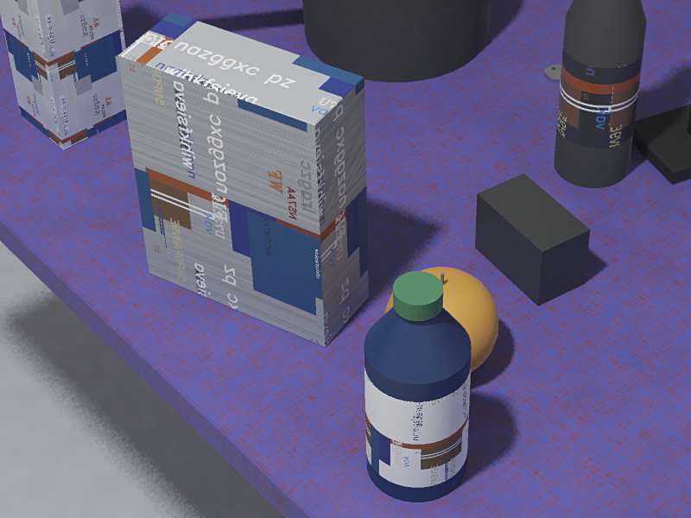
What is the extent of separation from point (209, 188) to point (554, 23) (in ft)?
1.535

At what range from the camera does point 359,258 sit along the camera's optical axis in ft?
3.721

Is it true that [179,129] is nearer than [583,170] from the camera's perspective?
Yes

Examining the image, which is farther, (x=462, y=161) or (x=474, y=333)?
(x=462, y=161)

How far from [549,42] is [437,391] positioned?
541 millimetres

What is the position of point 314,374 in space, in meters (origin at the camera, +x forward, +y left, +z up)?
(1.116, 0.021, -0.081)

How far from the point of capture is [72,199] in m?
1.265

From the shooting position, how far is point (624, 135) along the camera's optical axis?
1235 mm

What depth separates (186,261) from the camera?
1.163 metres

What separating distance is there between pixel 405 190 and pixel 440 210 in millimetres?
36

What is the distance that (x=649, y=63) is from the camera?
4.546 feet

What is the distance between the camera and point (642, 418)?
3.536ft

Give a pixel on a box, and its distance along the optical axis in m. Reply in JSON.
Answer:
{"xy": [250, 174], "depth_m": 1.066}

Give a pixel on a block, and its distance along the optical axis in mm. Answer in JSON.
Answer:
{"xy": [531, 238], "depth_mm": 1137}

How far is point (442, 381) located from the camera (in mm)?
957

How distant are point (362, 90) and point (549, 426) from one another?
25.8cm

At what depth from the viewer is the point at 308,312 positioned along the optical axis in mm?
1120

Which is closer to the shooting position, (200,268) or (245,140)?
(245,140)

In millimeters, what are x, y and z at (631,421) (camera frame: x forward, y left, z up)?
(1076, -193, -110)
